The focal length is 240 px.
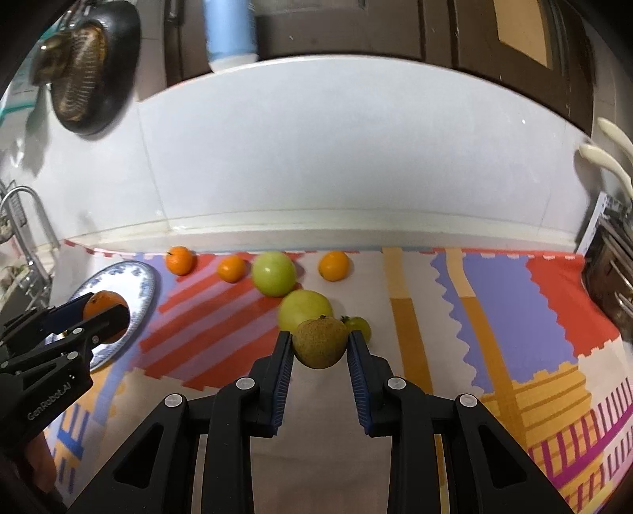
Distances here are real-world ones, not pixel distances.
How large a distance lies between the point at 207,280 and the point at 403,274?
0.248m

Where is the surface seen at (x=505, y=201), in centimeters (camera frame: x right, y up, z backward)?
(25.8, 9.9, -25.8)

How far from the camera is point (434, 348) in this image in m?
0.208

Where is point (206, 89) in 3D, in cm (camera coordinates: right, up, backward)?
(-12.8, 20.7, -19.5)

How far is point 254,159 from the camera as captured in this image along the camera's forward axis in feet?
0.845

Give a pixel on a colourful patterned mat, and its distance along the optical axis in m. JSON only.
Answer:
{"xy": [494, 308], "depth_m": 0.236}

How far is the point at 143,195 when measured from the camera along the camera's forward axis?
0.284m

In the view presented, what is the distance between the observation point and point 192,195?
28.8 cm

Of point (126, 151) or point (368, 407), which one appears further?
point (126, 151)

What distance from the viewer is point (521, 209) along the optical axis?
0.261m

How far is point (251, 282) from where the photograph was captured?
11.42 inches

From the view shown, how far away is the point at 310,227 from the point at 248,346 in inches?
6.27

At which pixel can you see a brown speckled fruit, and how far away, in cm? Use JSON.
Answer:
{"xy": [320, 343], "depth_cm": 10.7}

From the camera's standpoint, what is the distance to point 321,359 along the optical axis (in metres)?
0.107

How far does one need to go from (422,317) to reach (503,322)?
106 millimetres

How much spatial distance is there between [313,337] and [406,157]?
23.3 centimetres

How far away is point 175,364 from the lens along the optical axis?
0.201 metres

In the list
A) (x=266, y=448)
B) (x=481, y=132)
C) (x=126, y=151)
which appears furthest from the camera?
(x=126, y=151)

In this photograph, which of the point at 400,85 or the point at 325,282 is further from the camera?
the point at 325,282
